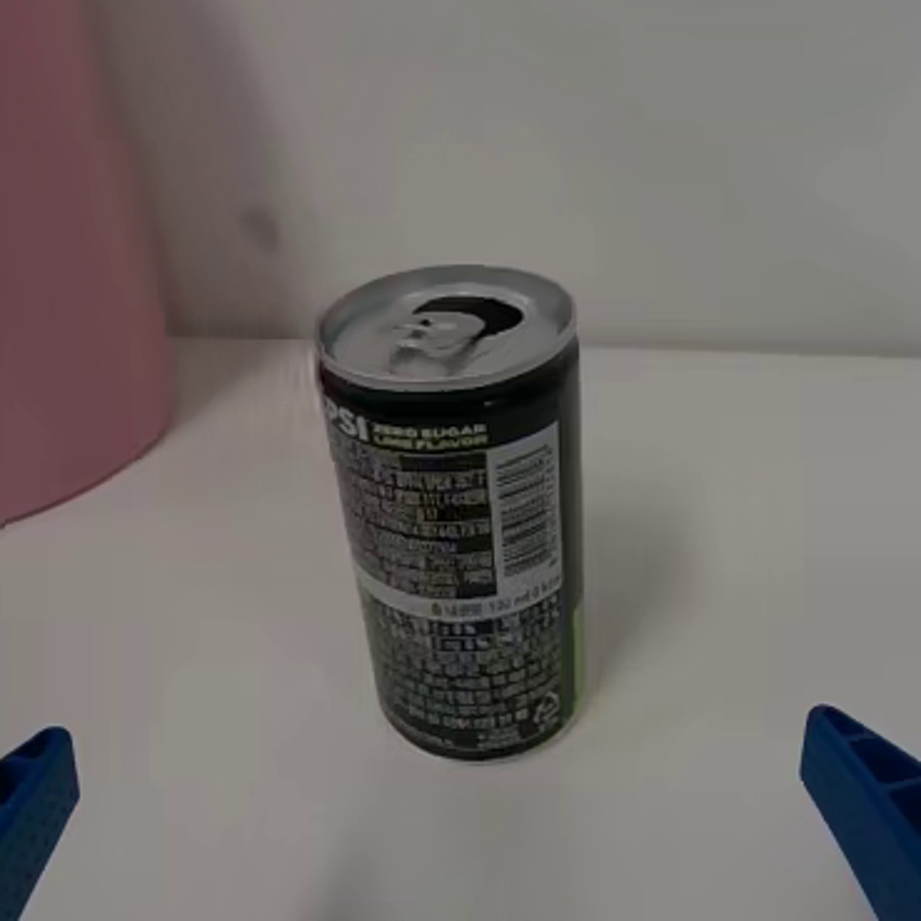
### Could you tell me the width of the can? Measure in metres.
0.050

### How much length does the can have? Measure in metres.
0.112

